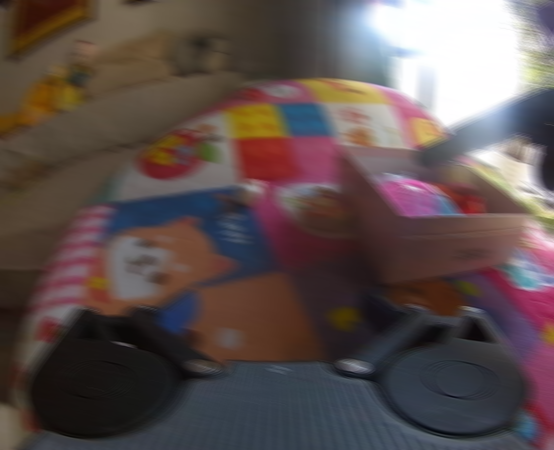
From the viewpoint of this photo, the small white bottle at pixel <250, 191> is 13 inches away.
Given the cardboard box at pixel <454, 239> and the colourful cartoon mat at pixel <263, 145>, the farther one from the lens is the colourful cartoon mat.
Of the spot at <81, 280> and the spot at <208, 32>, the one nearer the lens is the spot at <81, 280>.
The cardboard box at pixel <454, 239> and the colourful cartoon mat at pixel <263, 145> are 13 inches apart.
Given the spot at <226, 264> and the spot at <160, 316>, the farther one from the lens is the spot at <226, 264>.
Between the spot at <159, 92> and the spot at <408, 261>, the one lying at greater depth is the spot at <159, 92>.
